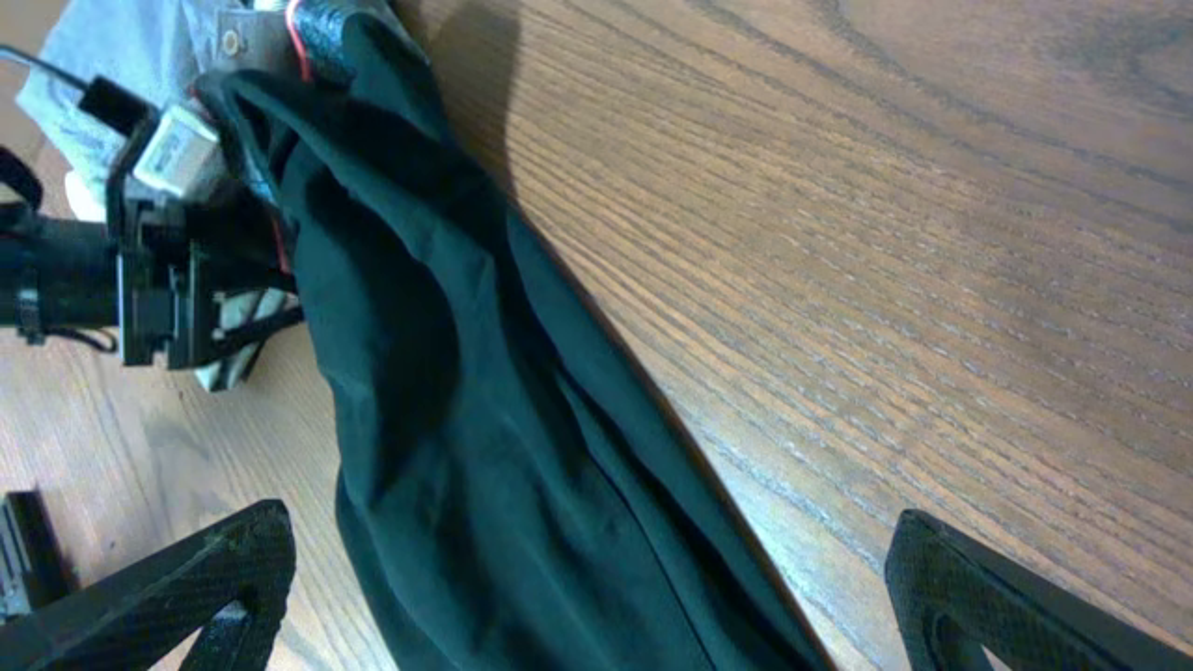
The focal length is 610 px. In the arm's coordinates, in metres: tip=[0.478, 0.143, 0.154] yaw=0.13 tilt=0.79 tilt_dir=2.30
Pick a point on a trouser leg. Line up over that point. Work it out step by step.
Trouser leg: pixel (485, 429)
Where the gripper would land: (801, 495)
Gap right in the image ≈ -0.151 m
Gap up in the image ≈ 0.028 m
Image right, in the arm's axes = (cos(yaw), sin(yaw)) = (cos(0.13), sin(0.13)) = (0.992, 0.130)
Image up, in the arm's axes = (-sin(yaw), cos(yaw)) = (-0.130, 0.992)
Move = gap right × image right + gap up × image up = -0.151 × (0.992, 0.130) + 0.028 × (-0.130, 0.992) = (-0.153, 0.008) m
Goal = tip + move = (0.478, 0.143) + (-0.153, 0.008) = (0.325, 0.151) m
Distance to move = √((-0.153)² + 0.008²) = 0.153 m
Lined up to begin with (within 0.02 m)? 0.153 ≥ 0.02, so no
